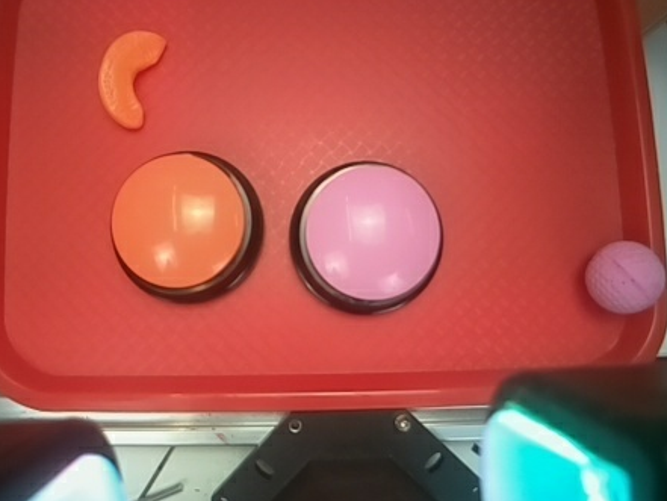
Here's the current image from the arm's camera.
Give me the range from the camera to the orange button seen at (183, 224).
Answer: 0.263 meters.
Give me the depth of the surface at (646, 329).
Answer: 0.291 meters.
Give the depth of the small pink dimpled ball seen at (623, 276) relative to the camera.
Answer: 0.272 meters.
Which object lies further away from the lens, the pink button seen at (368, 233) or the surface at (191, 9)?
Answer: The surface at (191, 9).
quick q: the surface at (121, 47) under 0.5 meters from the cam?
Answer: Yep.
If I'm looking through this camera, how far away is the surface at (507, 28)?
Answer: 0.328 meters.
What's nearer the camera in this picture, the surface at (259, 491) or the surface at (285, 161)?
Answer: The surface at (259, 491).
How far is the small pink dimpled ball seen at (623, 276) located from the surface at (646, 329)?
Answer: 0.046 meters.
